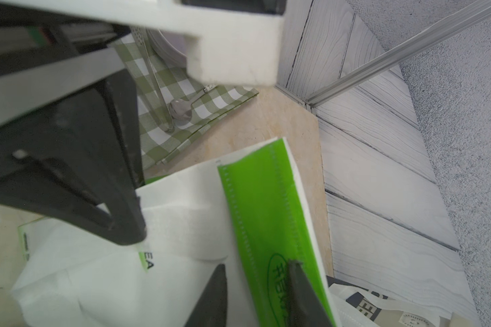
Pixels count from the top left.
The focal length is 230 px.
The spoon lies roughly 30.1 centimeters from the fingertips.
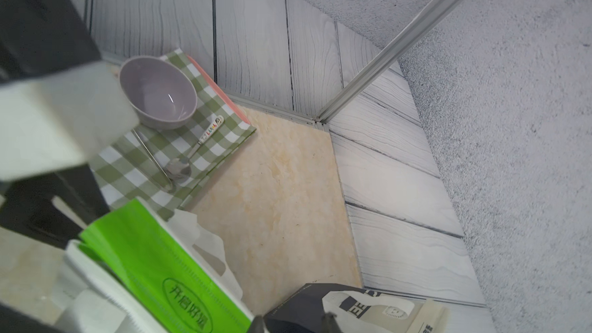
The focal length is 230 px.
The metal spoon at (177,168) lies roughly 36.6 centimeters from the fingertips.
